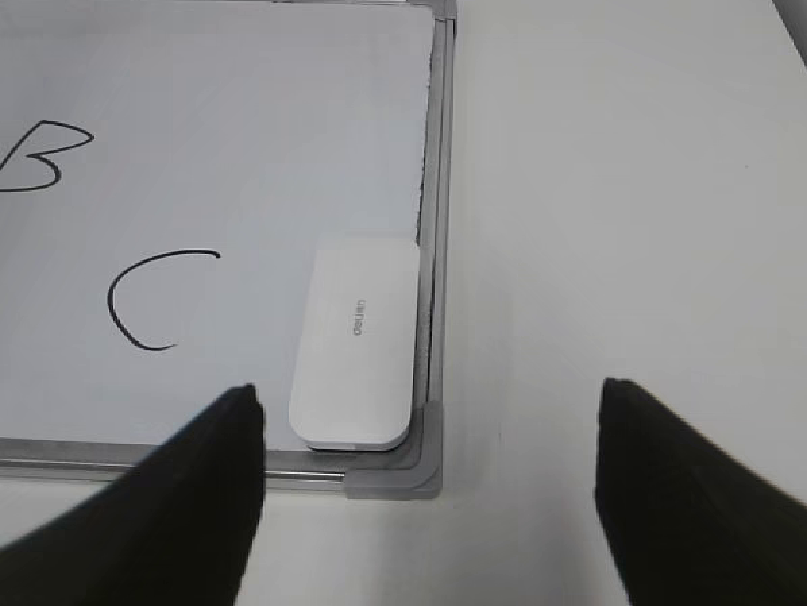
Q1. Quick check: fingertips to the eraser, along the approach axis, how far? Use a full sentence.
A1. Along the gripper's pointing direction, the eraser lies ahead of the fingertips by 22.6 cm.

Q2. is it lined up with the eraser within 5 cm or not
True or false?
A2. false

